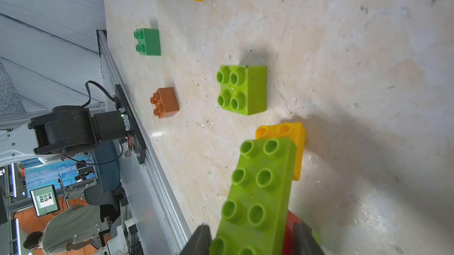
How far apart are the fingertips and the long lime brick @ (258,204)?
17 mm
